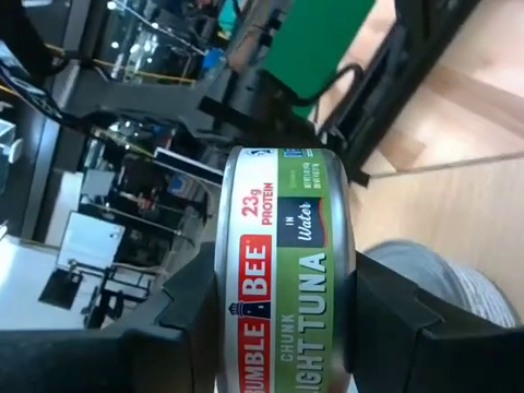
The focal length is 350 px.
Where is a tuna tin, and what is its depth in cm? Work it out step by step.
Pixel: (285, 286)
Edges: (214, 270), (355, 270)
Apparent size = 355 - 214 = 141 px
True size ≈ 3.3 cm
Depth = focal length * true size / apparent size = 350 * 3.3 / 141 = 8.2 cm
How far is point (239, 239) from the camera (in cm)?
8.3
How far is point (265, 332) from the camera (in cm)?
8.1
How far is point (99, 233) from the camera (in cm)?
432.8
